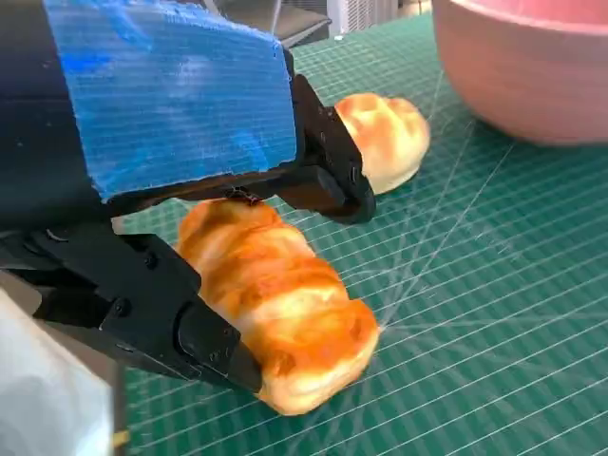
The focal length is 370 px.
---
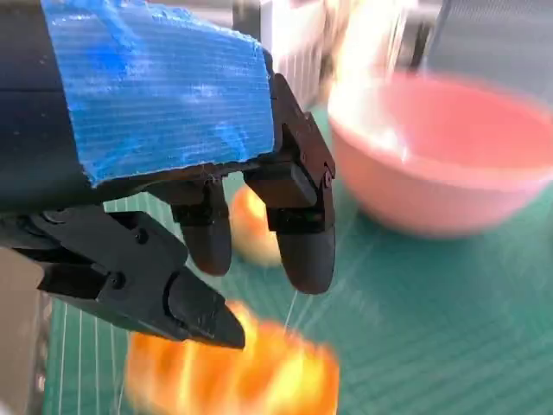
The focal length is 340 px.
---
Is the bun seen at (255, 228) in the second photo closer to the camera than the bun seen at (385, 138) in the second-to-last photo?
nope
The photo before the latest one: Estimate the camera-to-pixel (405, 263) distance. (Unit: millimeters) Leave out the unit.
206
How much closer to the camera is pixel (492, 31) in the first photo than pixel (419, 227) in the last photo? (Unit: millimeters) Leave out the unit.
77
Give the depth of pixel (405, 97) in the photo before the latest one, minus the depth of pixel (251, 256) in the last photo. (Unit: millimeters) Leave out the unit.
50
